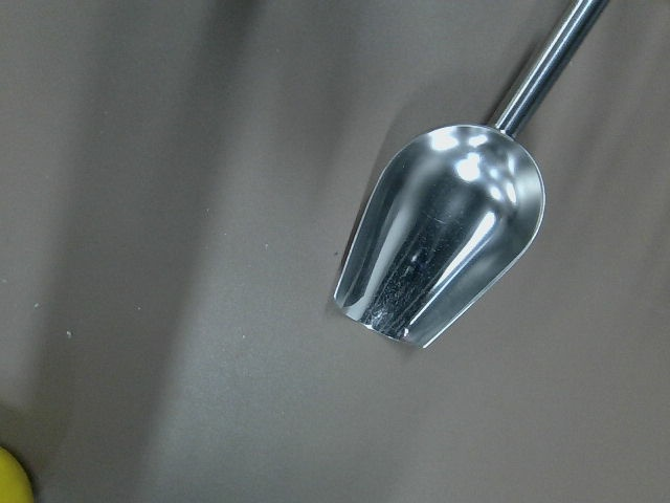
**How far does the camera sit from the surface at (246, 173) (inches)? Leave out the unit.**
12.1

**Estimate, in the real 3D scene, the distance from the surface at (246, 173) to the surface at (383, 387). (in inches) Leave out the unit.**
6.9

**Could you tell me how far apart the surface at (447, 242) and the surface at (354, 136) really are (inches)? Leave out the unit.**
3.5

